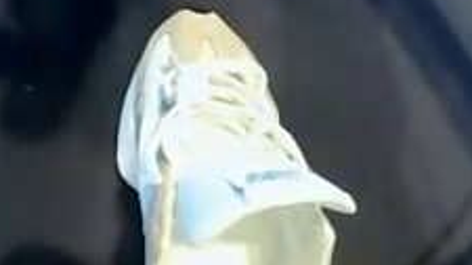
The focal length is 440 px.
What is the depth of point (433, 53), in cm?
40.4
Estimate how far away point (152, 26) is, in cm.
35.1
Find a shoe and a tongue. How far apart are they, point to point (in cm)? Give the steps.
Shoe: pixel (181, 114), depth ≈ 22.4 cm
Tongue: pixel (212, 202), depth ≈ 16.4 cm
Offset in the image plane ≈ 3.8 cm
Depth offset = 22.4 - 16.4 = 6.0 cm
Distance = √(offset in the image plane² + depth offset²) = √(3.8² + 6.0²) = 7.1 cm
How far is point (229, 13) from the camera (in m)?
0.370
